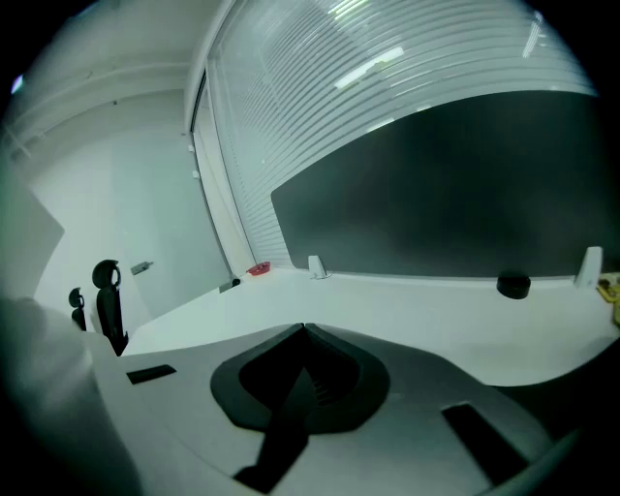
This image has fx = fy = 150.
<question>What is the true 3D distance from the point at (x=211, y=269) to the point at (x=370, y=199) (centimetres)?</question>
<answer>approximately 172.7 centimetres</answer>
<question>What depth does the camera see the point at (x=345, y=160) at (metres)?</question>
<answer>approximately 0.228 metres</answer>
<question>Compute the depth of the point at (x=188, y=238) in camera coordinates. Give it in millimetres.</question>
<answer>approximately 1307 millimetres</answer>
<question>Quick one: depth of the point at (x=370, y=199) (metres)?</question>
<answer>approximately 0.228 metres</answer>
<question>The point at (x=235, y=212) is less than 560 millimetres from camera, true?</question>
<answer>no</answer>
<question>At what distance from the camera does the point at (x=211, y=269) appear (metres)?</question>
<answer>approximately 1.463 metres</answer>
